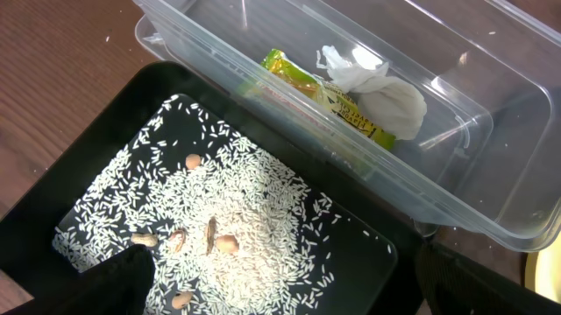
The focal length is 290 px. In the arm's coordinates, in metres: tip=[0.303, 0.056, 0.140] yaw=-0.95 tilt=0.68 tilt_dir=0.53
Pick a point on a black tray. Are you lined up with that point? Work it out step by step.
Black tray: pixel (36, 266)
Going straight down, the gripper lands at: (267, 236)
Gap right in the image: about -0.172 m
Gap up in the image: about -0.022 m
Image right, in the arm's axes = (cos(yaw), sin(yaw)) = (cos(-0.95), sin(-0.95)) = (0.582, -0.813)
Image up, in the arm's axes = (-sin(yaw), cos(yaw)) = (0.813, 0.582)
Move = gap right * image right + gap up * image up = -0.172 * (0.582, -0.813) + (-0.022) * (0.813, 0.582) = (-0.118, 0.127) m
Target = tip + move = (0.303, 0.056) + (-0.118, 0.127) = (0.185, 0.183) m
Length of the move = sqrt((-0.118)^2 + 0.127^2) = 0.173 m
Lined up (within 0.02 m)? 0.173 >= 0.02, so no
